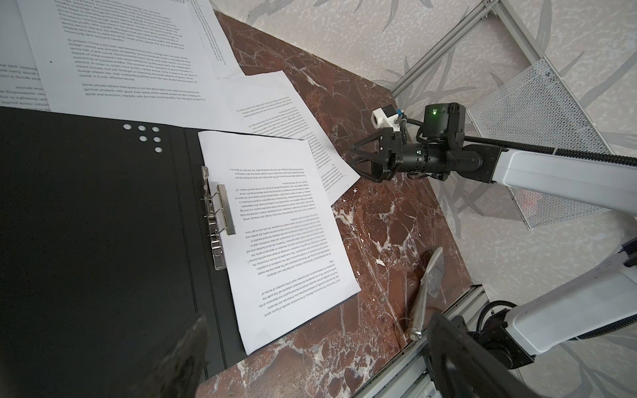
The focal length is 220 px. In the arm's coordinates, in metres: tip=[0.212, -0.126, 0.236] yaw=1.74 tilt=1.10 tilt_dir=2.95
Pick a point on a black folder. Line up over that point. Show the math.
Black folder: pixel (109, 272)
Spot straight below the gripper: (201, 332)
Offset right in the picture ≈ -0.099 m
Offset up in the picture ≈ 0.049 m
Picture right, in the arm's axes = (cos(yaw), sin(yaw)) = (cos(1.74), sin(1.74)) = (-0.168, 0.986)
Picture up, in the arm's axes = (-sin(yaw), cos(yaw)) = (-0.986, -0.168)
Move = offset right * picture right + offset up * picture up = -0.099 * (-0.168, 0.986) + 0.049 * (-0.986, -0.168) = (-0.032, -0.106) m
Goal = tip + move = (0.212, -0.126) + (-0.032, -0.106) = (0.180, -0.232) m
Distance to move = sqrt((-0.032)^2 + (-0.106)^2) = 0.111 m
Lined up before the move (within 0.02 m)? 0.111 >= 0.02, so no
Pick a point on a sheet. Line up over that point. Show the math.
Sheet: pixel (290, 274)
Spot straight below the gripper: (201, 332)
Offset right in the picture ≈ 0.110 m
Offset up in the picture ≈ 0.073 m
Picture right, in the arm's axes = (cos(yaw), sin(yaw)) = (cos(1.74), sin(1.74)) = (-0.168, 0.986)
Picture up, in the arm's axes = (-sin(yaw), cos(yaw)) = (-0.986, -0.168)
Move = offset right * picture right + offset up * picture up = 0.110 * (-0.168, 0.986) + 0.073 * (-0.986, -0.168) = (-0.090, 0.096) m
Goal = tip + move = (0.212, -0.126) + (-0.090, 0.096) = (0.122, -0.030) m
Distance to move = sqrt((-0.090)^2 + 0.096^2) = 0.132 m
Lined up before the move (within 0.02 m)? 0.132 >= 0.02, so no
